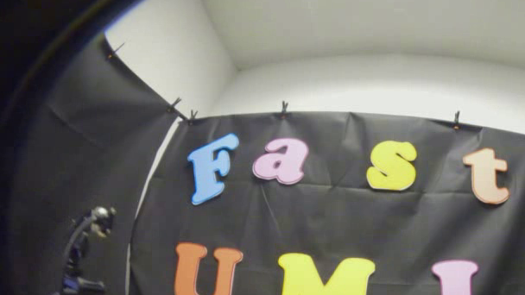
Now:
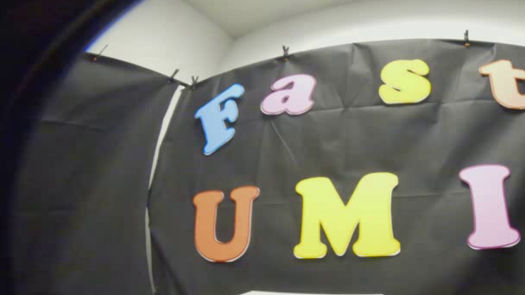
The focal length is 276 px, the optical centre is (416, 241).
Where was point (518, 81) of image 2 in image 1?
[498, 173]
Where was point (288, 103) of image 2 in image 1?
[280, 169]
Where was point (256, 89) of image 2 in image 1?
[250, 144]
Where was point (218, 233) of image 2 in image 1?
[198, 287]
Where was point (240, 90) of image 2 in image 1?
[235, 141]
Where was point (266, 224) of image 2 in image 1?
[247, 290]
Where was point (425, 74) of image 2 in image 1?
[412, 160]
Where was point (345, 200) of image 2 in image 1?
[325, 280]
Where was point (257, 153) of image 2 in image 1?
[244, 217]
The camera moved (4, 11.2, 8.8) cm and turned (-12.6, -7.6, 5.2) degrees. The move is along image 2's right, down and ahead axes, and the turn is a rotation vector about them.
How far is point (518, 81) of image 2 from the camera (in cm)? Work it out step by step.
Same point in image 1: (498, 173)
Lens distortion: too large to triangulate
Depth ≈ 78.1 cm
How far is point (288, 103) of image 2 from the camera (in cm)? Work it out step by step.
Same point in image 1: (280, 169)
Lens distortion: too large to triangulate
Depth ≈ 83.0 cm
